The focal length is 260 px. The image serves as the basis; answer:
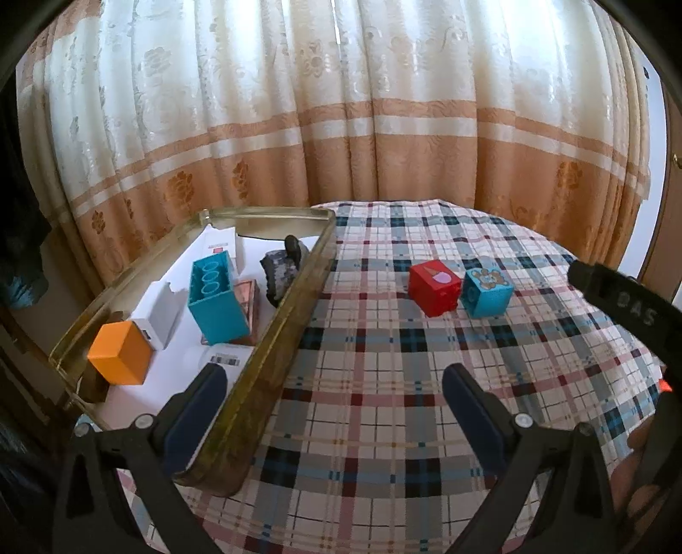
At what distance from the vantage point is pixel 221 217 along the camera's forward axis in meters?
0.326

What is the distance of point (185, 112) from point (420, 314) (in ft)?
2.090

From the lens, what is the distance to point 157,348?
185 mm

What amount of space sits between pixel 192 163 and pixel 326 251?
0.486 meters

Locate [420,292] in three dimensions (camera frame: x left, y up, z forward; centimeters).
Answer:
(-7.5, -0.1, 21.7)

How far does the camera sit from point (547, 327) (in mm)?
178

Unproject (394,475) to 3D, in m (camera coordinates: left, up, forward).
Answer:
(-0.035, -0.104, 0.118)

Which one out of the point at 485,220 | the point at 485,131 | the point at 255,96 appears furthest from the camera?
the point at 255,96

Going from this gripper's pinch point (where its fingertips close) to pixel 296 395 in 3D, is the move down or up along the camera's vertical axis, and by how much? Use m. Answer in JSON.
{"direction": "down", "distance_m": 0.037}

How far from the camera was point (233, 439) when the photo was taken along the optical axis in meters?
0.108

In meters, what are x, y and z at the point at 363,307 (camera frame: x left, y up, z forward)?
(-0.027, -0.014, 0.233)

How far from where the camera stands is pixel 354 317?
224 mm

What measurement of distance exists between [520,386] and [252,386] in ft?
0.594

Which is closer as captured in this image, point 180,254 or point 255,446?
point 255,446

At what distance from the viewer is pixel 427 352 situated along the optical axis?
0.607ft

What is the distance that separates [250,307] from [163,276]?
0.157 metres

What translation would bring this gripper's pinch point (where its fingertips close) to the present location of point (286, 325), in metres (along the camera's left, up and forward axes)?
(0.031, 0.013, 0.037)

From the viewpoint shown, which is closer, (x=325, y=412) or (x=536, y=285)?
(x=325, y=412)

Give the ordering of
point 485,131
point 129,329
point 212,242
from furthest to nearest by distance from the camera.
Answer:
point 485,131, point 212,242, point 129,329

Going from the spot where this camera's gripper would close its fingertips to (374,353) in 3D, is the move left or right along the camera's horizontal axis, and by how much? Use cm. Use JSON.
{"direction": "right", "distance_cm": 3.1}

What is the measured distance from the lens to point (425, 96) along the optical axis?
333mm

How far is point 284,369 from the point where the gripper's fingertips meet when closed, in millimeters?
58

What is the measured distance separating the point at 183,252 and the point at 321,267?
194 millimetres

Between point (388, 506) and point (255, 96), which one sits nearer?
point (388, 506)

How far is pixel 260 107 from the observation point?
0.419 m

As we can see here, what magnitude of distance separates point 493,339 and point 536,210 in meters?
0.508

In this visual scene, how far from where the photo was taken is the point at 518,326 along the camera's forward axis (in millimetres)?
188
